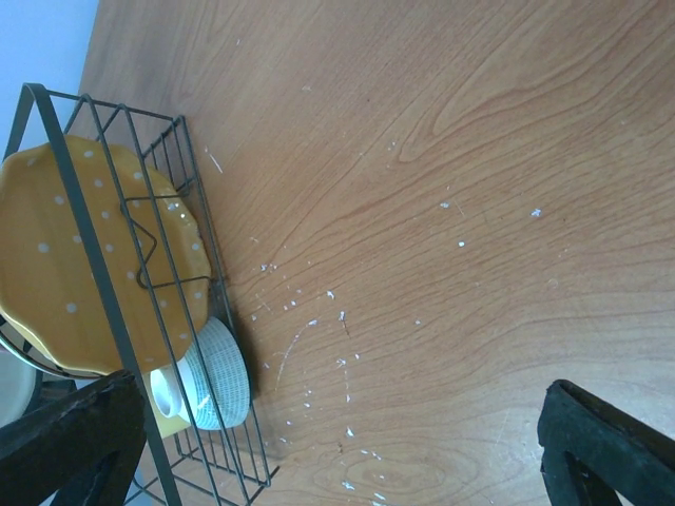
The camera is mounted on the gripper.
Could you estimate how far the orange-yellow plate at (50, 300) is from the fingertips of the gripper in centimeters? Roughly is fine. 26 cm
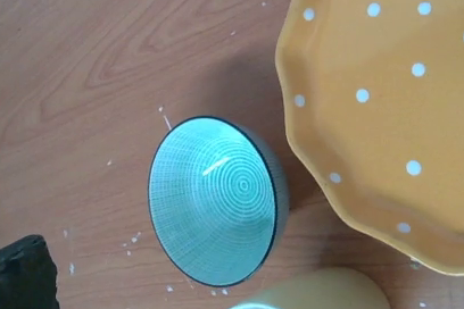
Could you estimate how far the bowl at (217, 186) is from the fingertips of the gripper in centimeters? Roughly is fine. 25 cm
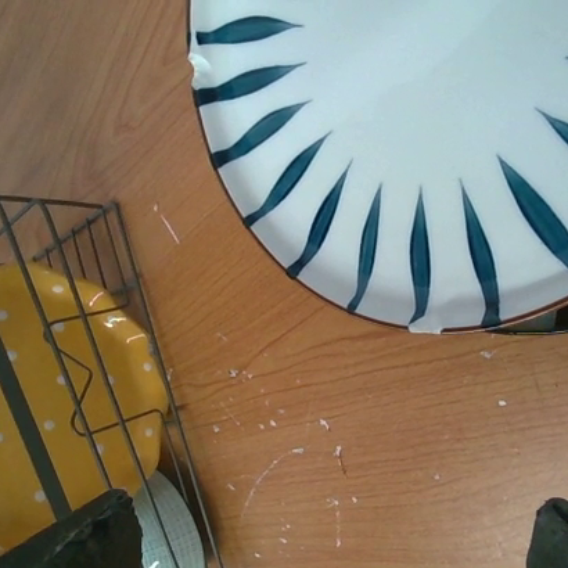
Could you estimate how far the striped plate at (448, 165) is from the fingertips of the gripper in centimeters? Roughly is fine. 13 cm
